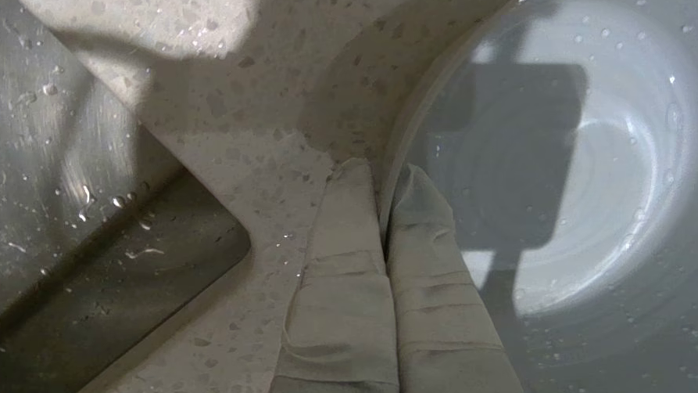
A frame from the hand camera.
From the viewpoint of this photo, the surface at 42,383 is 39.5 cm away.
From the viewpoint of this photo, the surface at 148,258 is 36.3 cm away.
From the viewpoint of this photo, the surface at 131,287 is 36.9 cm away.
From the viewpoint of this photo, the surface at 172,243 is 35.9 cm away.
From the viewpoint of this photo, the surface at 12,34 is 32.2 cm away.
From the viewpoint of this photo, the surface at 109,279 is 36.9 cm away.
